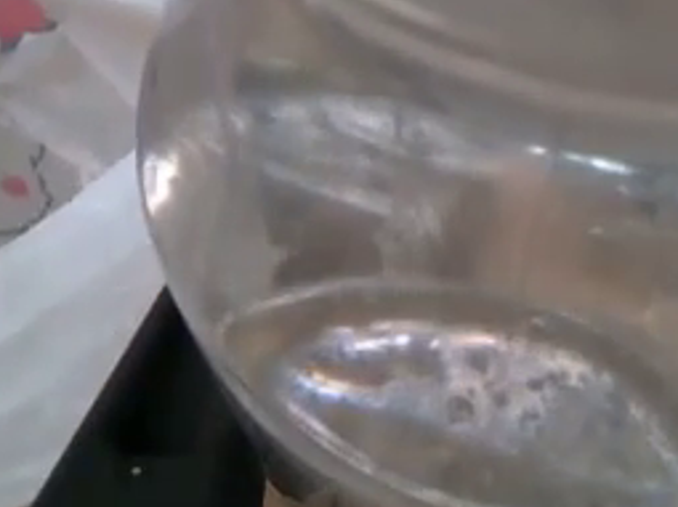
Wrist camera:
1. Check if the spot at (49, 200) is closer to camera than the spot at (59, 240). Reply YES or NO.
NO
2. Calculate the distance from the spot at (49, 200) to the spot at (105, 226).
178 mm
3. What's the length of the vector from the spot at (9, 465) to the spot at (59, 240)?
73 mm
